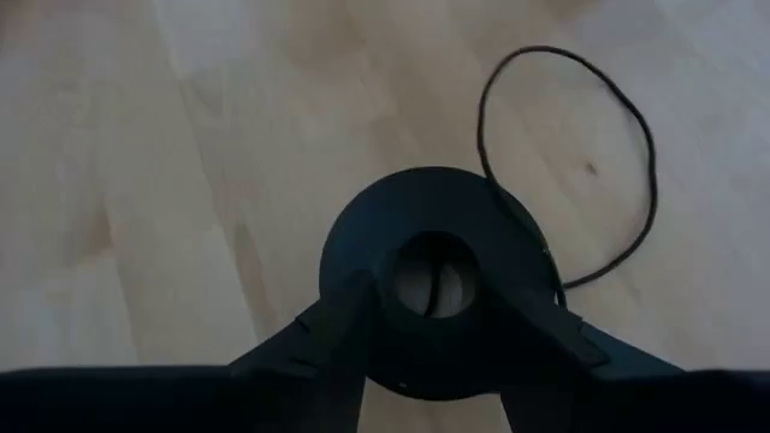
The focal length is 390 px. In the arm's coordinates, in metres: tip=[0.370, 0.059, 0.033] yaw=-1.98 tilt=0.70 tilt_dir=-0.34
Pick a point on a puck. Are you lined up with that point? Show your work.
Puck: pixel (433, 271)
Where the gripper would land if it went straight down: (423, 299)
Offset right in the picture ≈ 0.004 m
Offset up in the picture ≈ 0.011 m
Picture right, in the arm's axes = (cos(yaw), sin(yaw)) = (cos(-1.98), sin(-1.98)) = (-0.398, -0.917)
Picture up, in the arm's axes = (-sin(yaw), cos(yaw)) = (0.917, -0.398)
Move = offset right × picture right + offset up × picture up = 0.004 × (-0.398, -0.917) + 0.011 × (0.917, -0.398) = (0.008, -0.008) m
New position = tip + move = (0.370, 0.059) + (0.008, -0.008) = (0.378, 0.051) m
Distance to move = √(0.008² + (-0.008)²) = 0.011 m
Lined up (within 0.02 m)? 0.011 < 0.02, so yes
